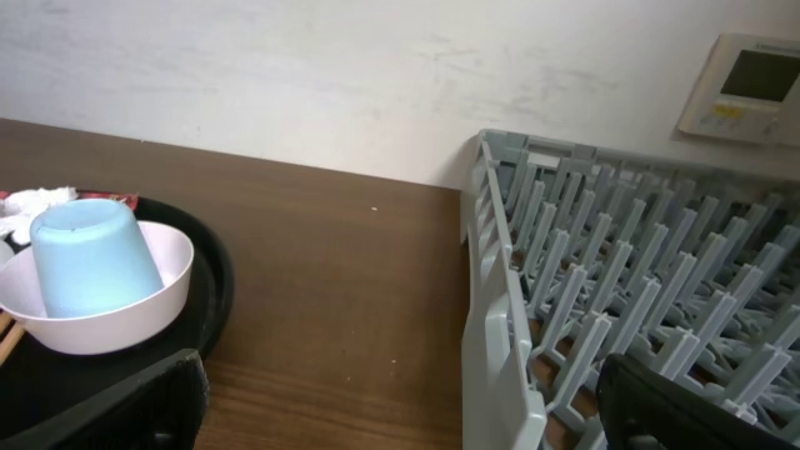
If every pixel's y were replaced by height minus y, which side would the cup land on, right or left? left
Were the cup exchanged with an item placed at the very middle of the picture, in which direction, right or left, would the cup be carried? right
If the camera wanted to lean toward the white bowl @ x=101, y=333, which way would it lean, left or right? left
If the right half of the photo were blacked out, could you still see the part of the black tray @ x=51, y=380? yes
